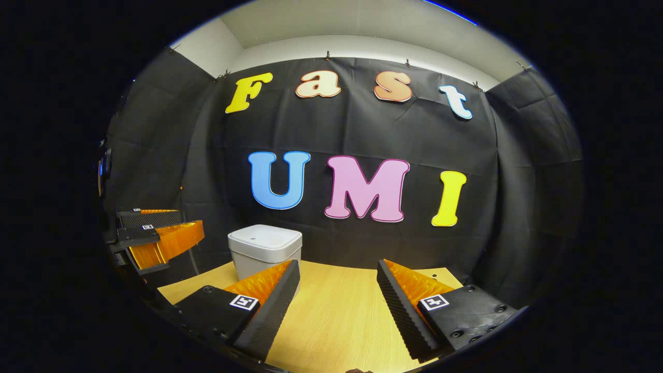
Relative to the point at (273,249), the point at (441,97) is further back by 0.208 meters.
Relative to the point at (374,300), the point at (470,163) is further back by 0.082 meters.
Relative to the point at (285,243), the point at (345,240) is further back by 0.313 meters.
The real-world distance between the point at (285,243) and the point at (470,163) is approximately 0.884 meters.
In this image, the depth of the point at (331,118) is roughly 0.676 meters.
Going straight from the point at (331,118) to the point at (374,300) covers 0.888 meters.
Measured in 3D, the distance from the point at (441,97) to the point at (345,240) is 0.980 meters.
